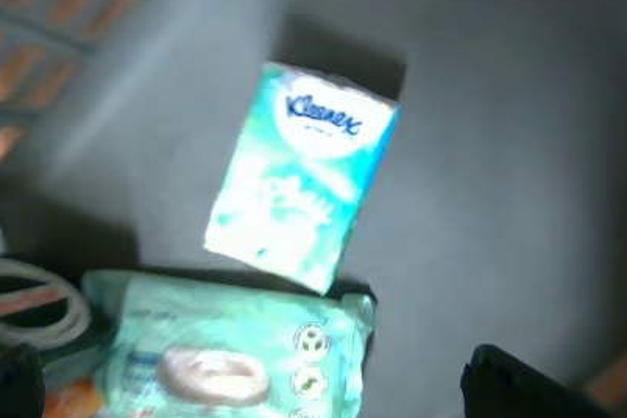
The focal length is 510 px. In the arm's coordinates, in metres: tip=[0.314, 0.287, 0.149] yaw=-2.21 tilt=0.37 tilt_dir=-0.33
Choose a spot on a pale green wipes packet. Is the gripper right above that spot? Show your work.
Pale green wipes packet: at (236, 359)
Going straight down, the gripper lands at: (276, 259)
Offset right in the picture ≈ -0.016 m
Offset up in the picture ≈ -0.043 m
Picture right, in the arm's axes = (cos(yaw), sin(yaw)) = (cos(-2.21), sin(-2.21)) = (-0.597, -0.803)
Picture up, in the arm's axes = (-sin(yaw), cos(yaw)) = (0.803, -0.597)
Move = offset right · picture right + offset up · picture up = -0.016 · (-0.597, -0.803) + (-0.043) · (0.803, -0.597) = (-0.025, 0.039) m
Goal = tip + move = (0.314, 0.287) + (-0.025, 0.039) = (0.289, 0.326) m
Length of the move = √((-0.025)² + 0.039²) = 0.046 m
Lined up (within 0.02 m)? 0.046 ≥ 0.02, so no
